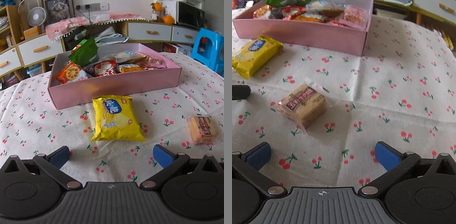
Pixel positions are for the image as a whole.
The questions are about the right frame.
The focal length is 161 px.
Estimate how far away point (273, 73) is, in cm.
21.2
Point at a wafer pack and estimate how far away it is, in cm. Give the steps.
Location: (302, 104)
Edge pixels: (288, 94), (320, 116)
Size in pixels = √((320 − 288)² + (116 − 94)²) = 39 px
Real size ≈ 3.9 cm
Depth = focal length × real size ÷ size in pixels = 161 × 3.9 ÷ 39 = 16.1 cm
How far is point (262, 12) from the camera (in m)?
0.265
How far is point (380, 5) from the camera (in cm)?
84.9
